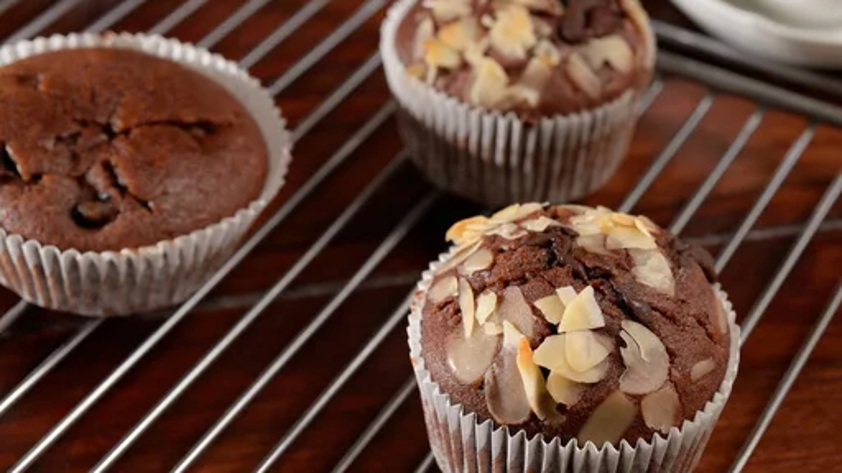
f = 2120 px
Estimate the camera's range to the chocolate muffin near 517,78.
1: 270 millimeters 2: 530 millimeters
2

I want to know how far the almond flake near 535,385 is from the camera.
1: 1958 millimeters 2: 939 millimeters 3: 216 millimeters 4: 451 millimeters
4

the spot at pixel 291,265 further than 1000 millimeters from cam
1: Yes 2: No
2

